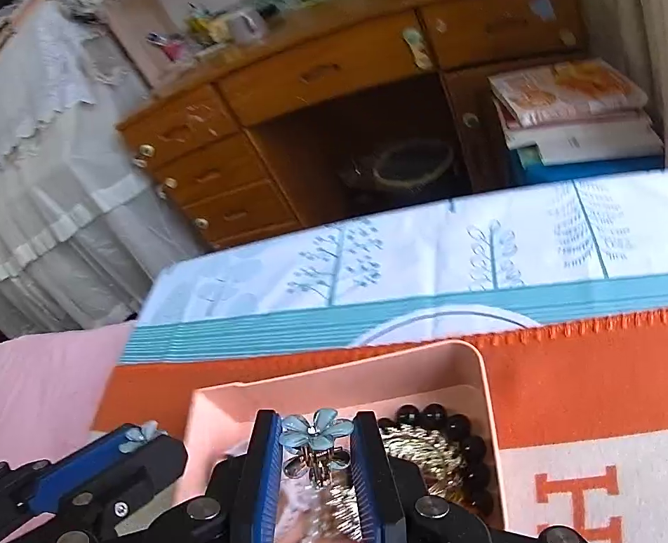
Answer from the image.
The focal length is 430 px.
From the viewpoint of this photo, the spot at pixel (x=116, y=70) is 1136mm away.
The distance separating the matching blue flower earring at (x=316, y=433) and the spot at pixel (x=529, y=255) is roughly 233mm.
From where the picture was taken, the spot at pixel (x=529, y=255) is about 290mm away.
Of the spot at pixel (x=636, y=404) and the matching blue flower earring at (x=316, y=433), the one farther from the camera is the spot at pixel (x=636, y=404).
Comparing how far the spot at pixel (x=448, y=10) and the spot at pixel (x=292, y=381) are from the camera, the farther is the spot at pixel (x=448, y=10).
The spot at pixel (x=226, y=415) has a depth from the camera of 273mm.
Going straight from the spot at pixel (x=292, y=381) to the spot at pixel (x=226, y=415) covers 66mm.
